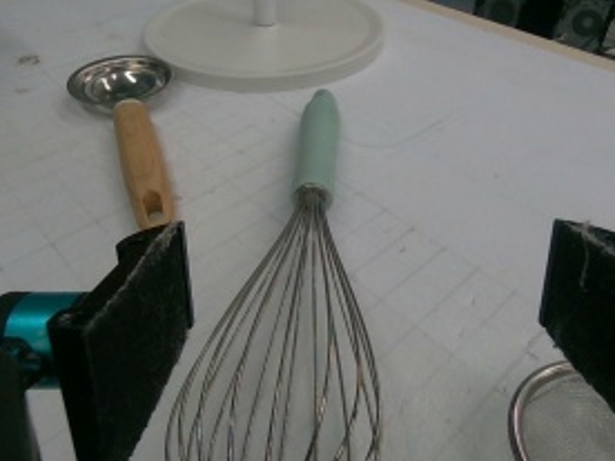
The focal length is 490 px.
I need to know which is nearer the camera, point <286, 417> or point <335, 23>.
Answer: point <286, 417>
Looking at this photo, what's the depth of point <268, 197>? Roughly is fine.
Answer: 11 in
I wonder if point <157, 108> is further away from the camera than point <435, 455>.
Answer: yes
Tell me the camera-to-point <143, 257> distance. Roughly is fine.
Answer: 3 in
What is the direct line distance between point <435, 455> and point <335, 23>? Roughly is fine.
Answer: 14 in
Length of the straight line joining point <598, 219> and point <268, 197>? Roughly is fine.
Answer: 7 in
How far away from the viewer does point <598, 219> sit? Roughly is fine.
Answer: 10 in
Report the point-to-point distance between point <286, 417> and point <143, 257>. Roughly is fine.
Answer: 5 in
